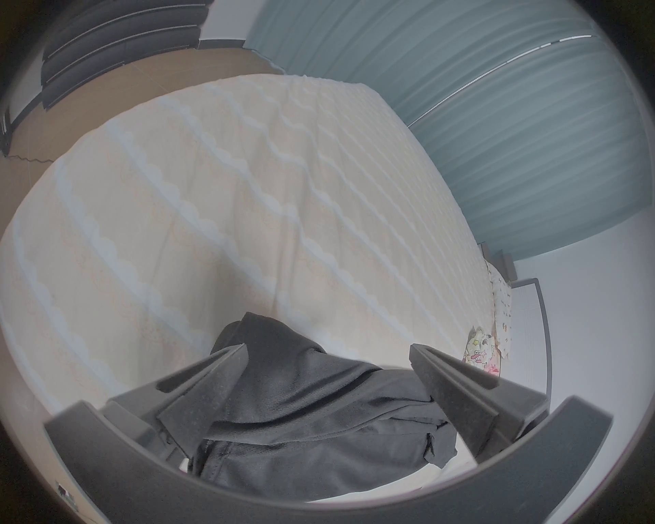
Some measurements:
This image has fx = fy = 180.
Question: Depth ordering question: point (381, 262) in front of point (357, 102) relative to the camera?
Answer: yes

Question: What distance is there between point (410, 153) and point (357, 102)? Roughly is fine. Tell me briefly.
Answer: Around 30 centimetres, point to point.

Question: what's the gap in depth from point (326, 392) to point (377, 302)
Roughly is fine. Tell me briefly.
Answer: That's about 9 centimetres.

Question: Would you say point (268, 270) or point (410, 153) is farther from the camera? Tell me briefly.
Answer: That would be point (410, 153).

Question: need distance point (268, 270) to point (381, 262)
Roughly is fine. Tell me briefly.
Answer: I get 18 centimetres.

Question: I'd like the distance from the camera to point (406, 140). Roughly is fine. Tell me briefly.
Answer: Depth: 67 centimetres.

Question: How far is point (406, 140) located from point (326, 392)? Roughly is fine. Tell me briefly.
Answer: That's roughly 94 centimetres.

